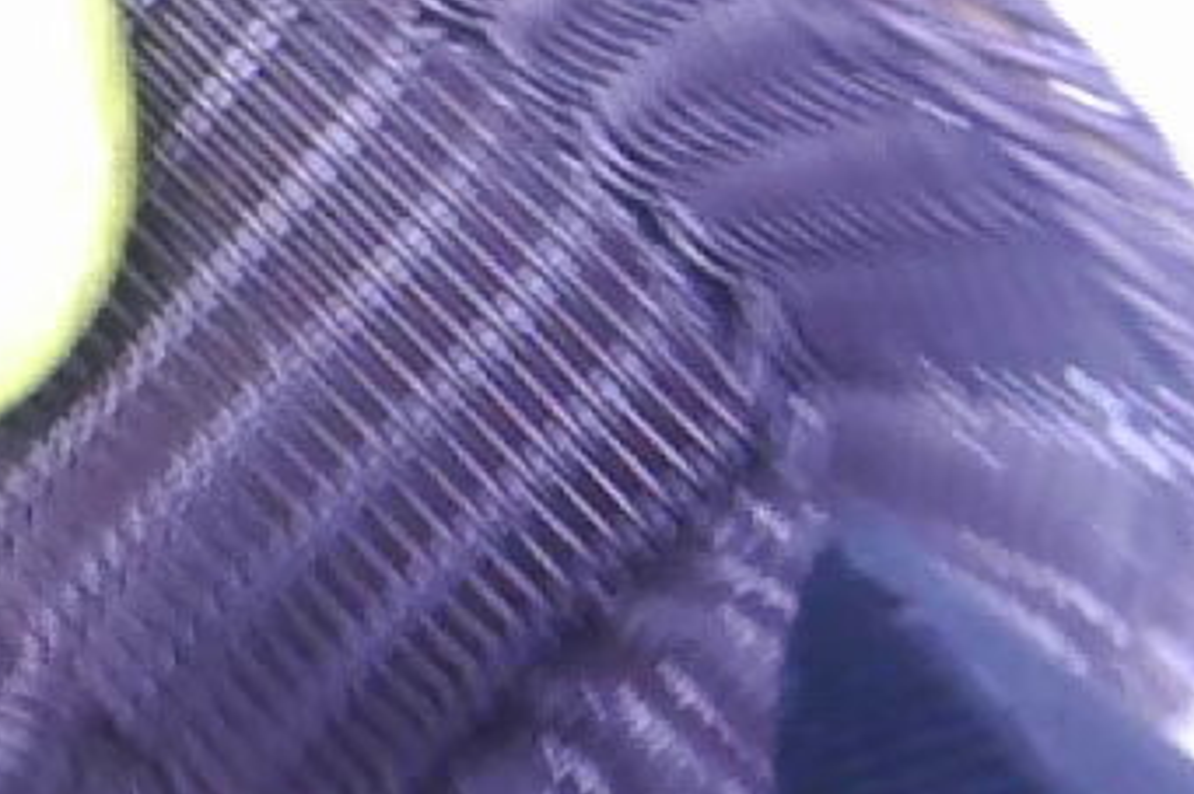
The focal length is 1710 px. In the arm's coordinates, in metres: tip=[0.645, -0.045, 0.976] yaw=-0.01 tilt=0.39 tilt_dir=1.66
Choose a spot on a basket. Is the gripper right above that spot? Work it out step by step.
Basket: at (635, 201)
Going straight down, the gripper lands at: (351, 431)
Offset right in the picture ≈ 0.046 m
Offset up in the picture ≈ 0.038 m
Picture right, in the arm's axes = (cos(yaw), sin(yaw)) = (cos(-0.01), sin(-0.01)) = (1.000, -0.010)
Picture up, in the arm's axes = (-sin(yaw), cos(yaw)) = (0.010, 1.000)
Move = offset right × picture right + offset up × picture up = 0.046 × (1.000, -0.010) + 0.038 × (0.010, 1.000) = (0.046, 0.038) m
Target = tip + move = (0.645, -0.045) + (0.046, 0.038) = (0.691, -0.007) m
Distance to move = √(0.046² + 0.038²) = 0.060 m
Lined up (within 0.02 m)? 0.060 ≥ 0.02, so no
